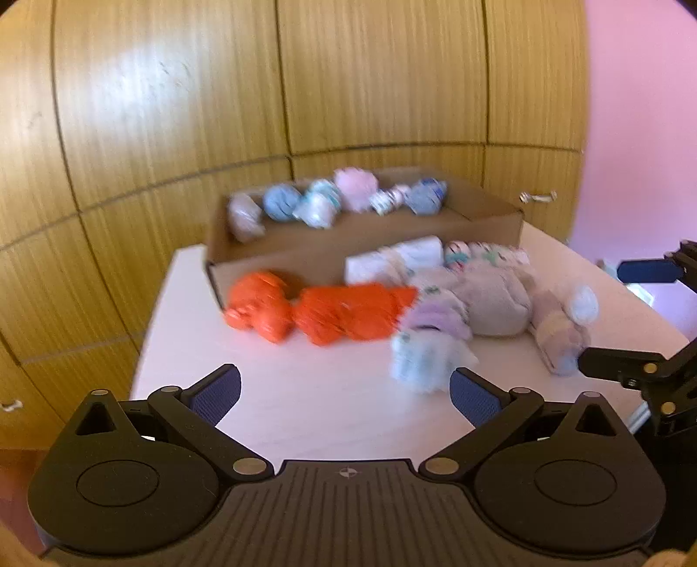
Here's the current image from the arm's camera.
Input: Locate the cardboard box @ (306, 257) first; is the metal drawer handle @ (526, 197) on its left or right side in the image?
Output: right
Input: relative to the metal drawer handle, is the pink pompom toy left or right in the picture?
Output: left
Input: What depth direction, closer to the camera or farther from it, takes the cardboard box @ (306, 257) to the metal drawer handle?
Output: farther
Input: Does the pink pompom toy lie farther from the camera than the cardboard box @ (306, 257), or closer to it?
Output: farther
